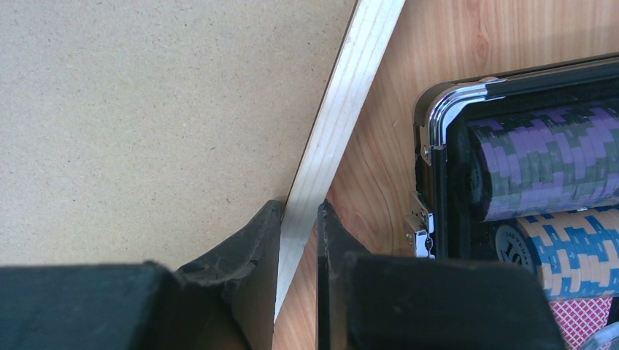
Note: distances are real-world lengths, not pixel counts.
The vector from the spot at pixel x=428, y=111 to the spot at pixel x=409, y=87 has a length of 3.2 cm.
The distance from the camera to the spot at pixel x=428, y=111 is 11.1 cm.
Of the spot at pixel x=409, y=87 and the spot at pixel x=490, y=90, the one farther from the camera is the spot at pixel x=409, y=87.
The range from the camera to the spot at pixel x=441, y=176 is 11.5 cm.
